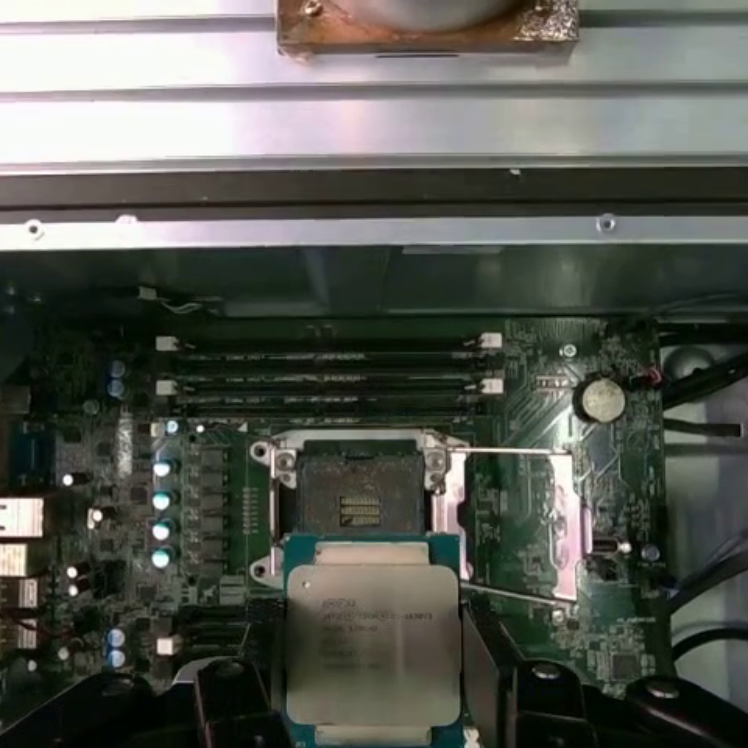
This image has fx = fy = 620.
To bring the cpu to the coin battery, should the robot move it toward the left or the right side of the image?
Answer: right
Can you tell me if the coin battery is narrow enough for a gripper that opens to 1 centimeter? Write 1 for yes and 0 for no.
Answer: 0
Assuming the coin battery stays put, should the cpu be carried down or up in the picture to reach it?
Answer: up
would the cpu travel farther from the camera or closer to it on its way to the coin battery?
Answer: farther
